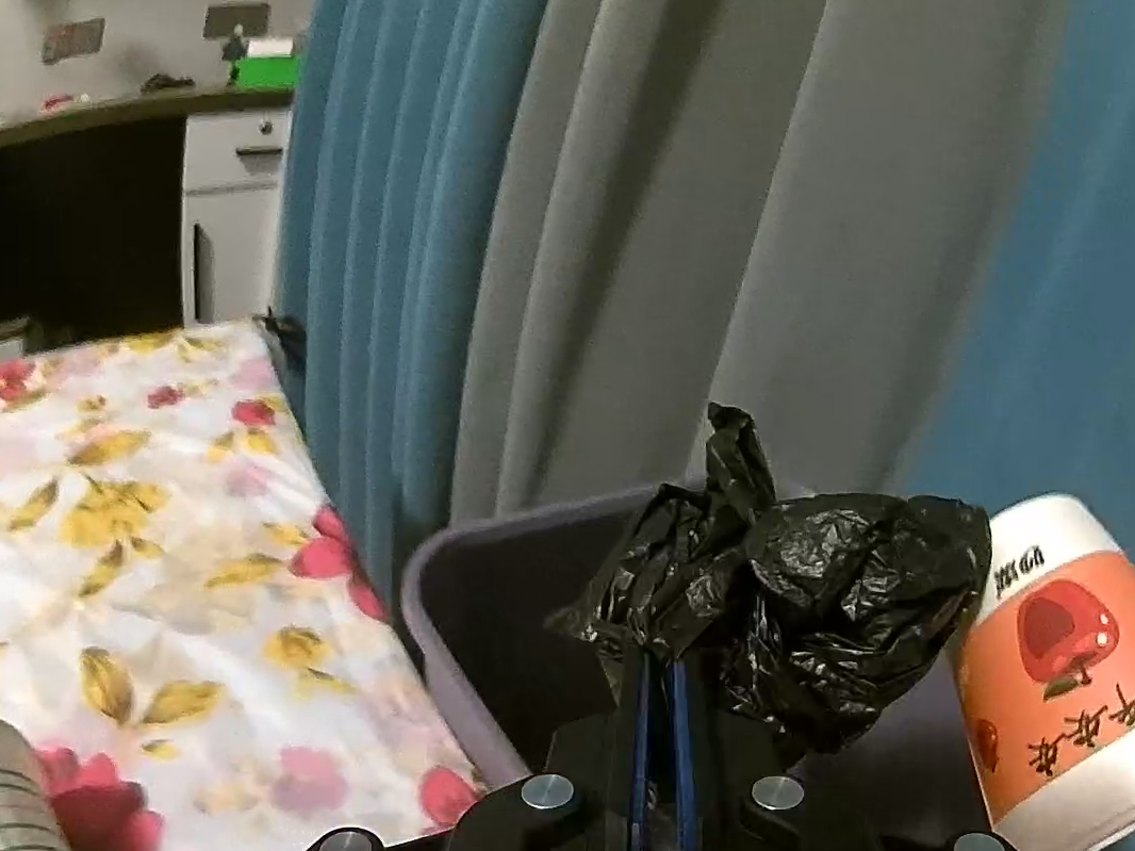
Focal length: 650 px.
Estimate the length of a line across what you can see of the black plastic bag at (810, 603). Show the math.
Actual size ≈ 7.1 cm
Edges: (630, 530), (936, 655)
Size in pixels = √((936 - 630)² + (655 - 530)²) = 331 px
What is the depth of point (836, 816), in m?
0.07
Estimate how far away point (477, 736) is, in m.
0.19
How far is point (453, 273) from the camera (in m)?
0.43
